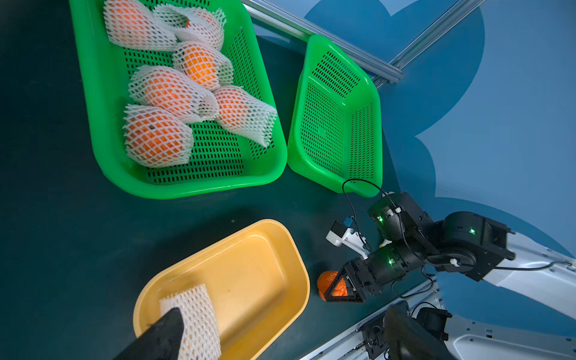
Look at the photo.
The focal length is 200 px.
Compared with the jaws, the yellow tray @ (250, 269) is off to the left.
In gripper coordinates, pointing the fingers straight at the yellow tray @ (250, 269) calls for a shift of 6.2 cm to the left and 19.9 cm down.
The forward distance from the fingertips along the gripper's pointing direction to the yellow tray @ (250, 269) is 21.0 cm.
